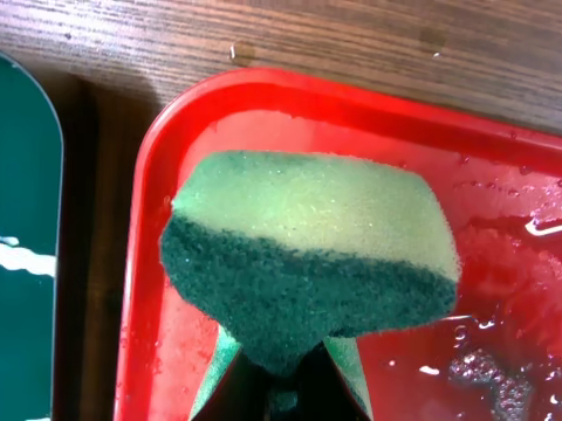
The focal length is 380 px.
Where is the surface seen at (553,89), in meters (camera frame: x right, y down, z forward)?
(0.109, -0.048, 0.149)

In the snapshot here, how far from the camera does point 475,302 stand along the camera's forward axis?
17.0cm

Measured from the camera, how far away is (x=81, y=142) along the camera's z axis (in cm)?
14.2

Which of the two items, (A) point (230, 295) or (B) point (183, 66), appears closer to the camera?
(A) point (230, 295)

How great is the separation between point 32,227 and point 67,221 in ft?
0.118

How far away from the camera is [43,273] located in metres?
0.174

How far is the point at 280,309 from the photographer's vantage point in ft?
0.213

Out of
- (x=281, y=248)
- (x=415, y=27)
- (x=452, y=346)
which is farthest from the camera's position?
(x=452, y=346)

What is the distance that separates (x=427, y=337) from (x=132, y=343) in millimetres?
135

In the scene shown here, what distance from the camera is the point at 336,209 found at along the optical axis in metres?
0.064

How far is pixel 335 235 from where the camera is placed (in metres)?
0.062

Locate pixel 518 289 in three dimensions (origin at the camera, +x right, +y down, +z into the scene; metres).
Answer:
(0.108, 0.036, 0.170)

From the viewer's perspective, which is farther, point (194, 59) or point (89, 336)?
point (89, 336)

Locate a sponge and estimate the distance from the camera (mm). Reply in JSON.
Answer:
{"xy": [308, 253], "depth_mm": 61}

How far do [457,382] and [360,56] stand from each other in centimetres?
15.7

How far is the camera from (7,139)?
15.3 cm

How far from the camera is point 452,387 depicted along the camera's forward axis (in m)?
0.182
